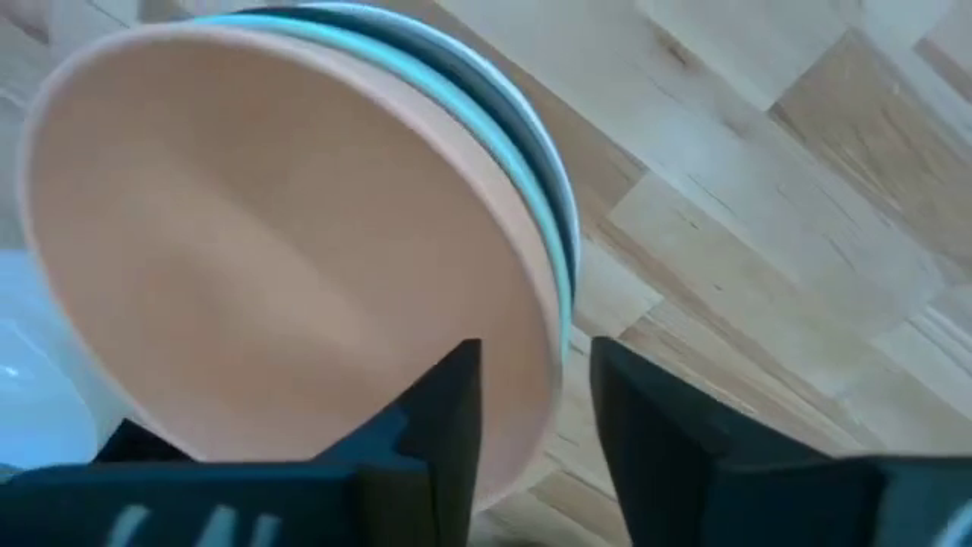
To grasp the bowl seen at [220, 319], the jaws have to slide left.
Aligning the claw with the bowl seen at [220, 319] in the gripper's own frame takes 10.7 centimetres left and 2.0 centimetres down.
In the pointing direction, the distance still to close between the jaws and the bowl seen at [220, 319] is 6.0 centimetres.
